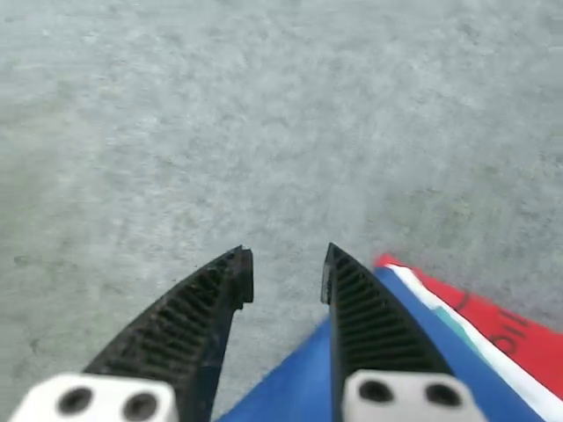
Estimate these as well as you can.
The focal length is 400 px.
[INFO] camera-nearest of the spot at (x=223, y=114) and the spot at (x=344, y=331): The spot at (x=344, y=331)
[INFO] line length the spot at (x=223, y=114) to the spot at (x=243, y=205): 5.0 cm
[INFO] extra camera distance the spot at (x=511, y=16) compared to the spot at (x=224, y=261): 9.7 cm
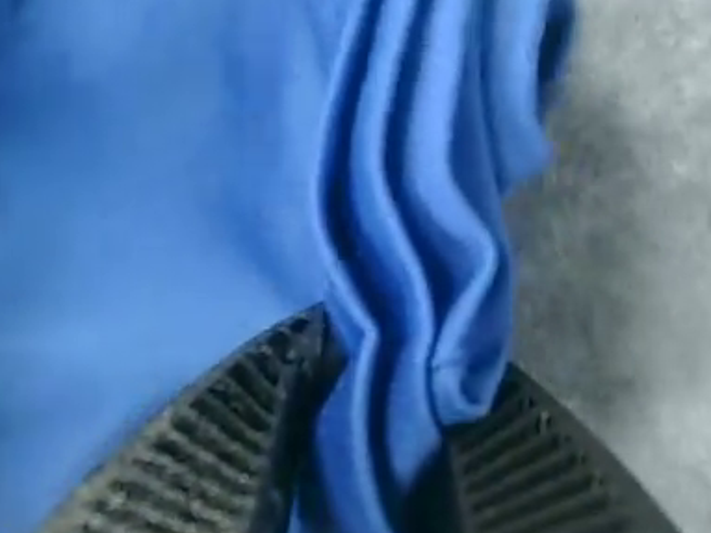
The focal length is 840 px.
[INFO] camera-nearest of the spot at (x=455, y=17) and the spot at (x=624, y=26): The spot at (x=455, y=17)
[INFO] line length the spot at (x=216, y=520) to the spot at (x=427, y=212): 4.7 cm
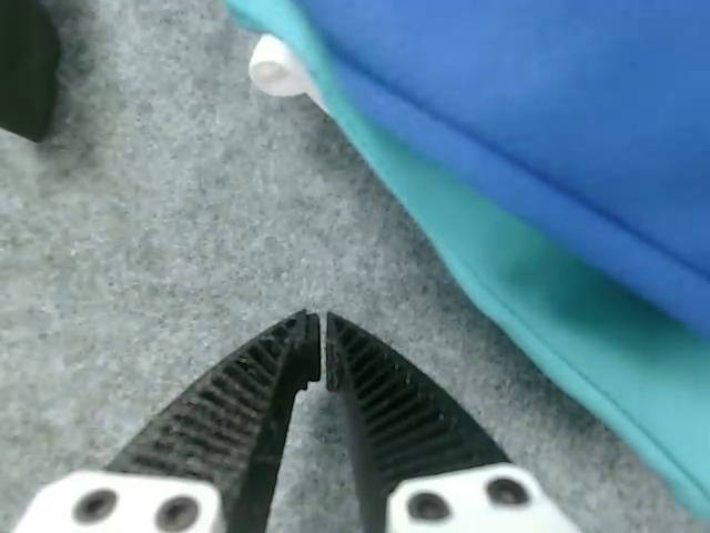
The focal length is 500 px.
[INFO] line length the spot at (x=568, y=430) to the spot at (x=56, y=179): 15.1 cm
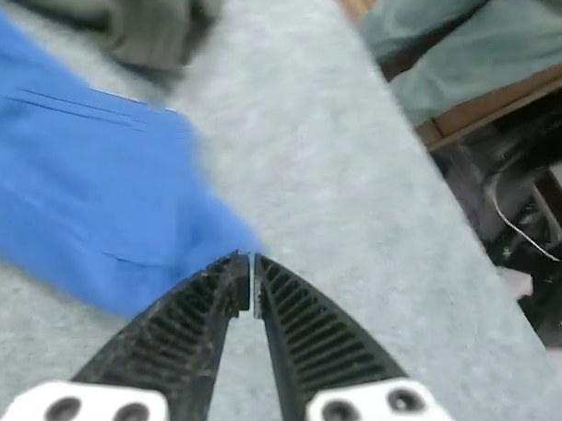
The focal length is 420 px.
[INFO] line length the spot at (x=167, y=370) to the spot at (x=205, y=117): 23.2 cm
